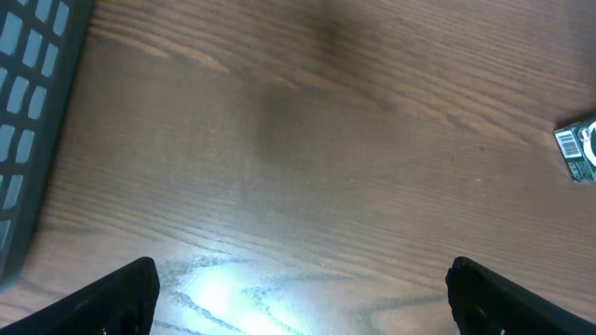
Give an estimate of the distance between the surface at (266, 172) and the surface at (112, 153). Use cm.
Roughly 15.2 cm.

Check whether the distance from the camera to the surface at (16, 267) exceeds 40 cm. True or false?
False

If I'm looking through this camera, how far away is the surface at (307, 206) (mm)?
Looks like 312 mm.

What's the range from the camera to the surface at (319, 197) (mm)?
Around 314 mm.

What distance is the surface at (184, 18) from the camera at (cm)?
Its depth is about 31.1 cm.

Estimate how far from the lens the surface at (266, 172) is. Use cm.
About 31.0 cm from the camera.

